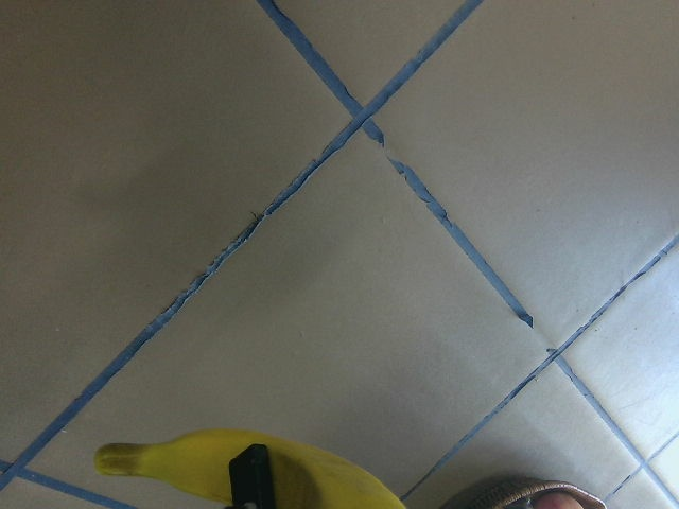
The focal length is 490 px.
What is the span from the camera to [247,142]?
350 mm

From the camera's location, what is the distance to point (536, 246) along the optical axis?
1.644 feet

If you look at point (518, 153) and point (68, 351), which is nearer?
point (68, 351)

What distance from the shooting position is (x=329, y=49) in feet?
1.125

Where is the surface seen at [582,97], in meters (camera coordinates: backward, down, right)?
(-0.440, -0.143, 0.217)

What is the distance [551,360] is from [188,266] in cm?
44.3

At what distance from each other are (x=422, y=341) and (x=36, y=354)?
1.106ft

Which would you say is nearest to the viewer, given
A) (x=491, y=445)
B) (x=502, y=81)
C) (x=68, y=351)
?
(x=68, y=351)

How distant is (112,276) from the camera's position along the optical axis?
0.357 metres

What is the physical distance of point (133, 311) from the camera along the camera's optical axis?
0.374m

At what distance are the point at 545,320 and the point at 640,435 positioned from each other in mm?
369

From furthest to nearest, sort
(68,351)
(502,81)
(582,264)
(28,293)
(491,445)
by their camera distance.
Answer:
1. (491,445)
2. (582,264)
3. (502,81)
4. (68,351)
5. (28,293)

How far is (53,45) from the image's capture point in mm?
285

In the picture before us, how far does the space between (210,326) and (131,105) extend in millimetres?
180

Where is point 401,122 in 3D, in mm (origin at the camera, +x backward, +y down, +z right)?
(-387, -106, 48)

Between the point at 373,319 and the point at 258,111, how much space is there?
220mm

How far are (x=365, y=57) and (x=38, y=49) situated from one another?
0.206 meters

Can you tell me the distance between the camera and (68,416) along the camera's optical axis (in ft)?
1.286

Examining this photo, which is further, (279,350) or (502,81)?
(279,350)

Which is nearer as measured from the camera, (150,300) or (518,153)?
(150,300)

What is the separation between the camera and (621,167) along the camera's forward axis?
49.5 centimetres

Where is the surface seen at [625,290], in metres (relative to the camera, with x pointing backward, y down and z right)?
(-0.585, 0.039, 0.339)

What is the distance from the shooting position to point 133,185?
13.19 inches
